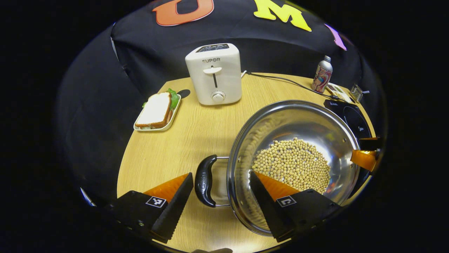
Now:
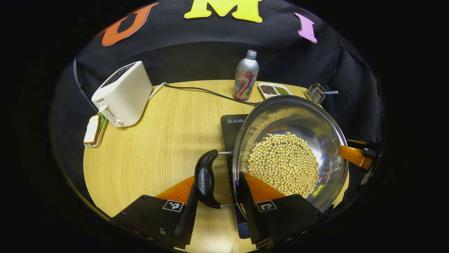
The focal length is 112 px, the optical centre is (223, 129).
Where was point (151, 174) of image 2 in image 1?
[162, 164]
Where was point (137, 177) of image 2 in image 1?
[149, 166]
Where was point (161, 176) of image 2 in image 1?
[170, 166]
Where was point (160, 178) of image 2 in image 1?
[169, 168]
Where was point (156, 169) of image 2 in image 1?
[167, 159]
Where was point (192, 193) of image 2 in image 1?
on the gripper
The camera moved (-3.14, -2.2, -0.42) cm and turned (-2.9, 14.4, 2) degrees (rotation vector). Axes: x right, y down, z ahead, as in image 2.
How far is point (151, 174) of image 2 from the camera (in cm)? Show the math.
Same point in image 1: (162, 164)
Lens distortion: too large to triangulate
Estimated depth ≈ 17.3 cm
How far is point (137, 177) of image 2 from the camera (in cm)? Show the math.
Same point in image 1: (149, 166)
Lens distortion: too large to triangulate
Estimated depth ≈ 16.0 cm
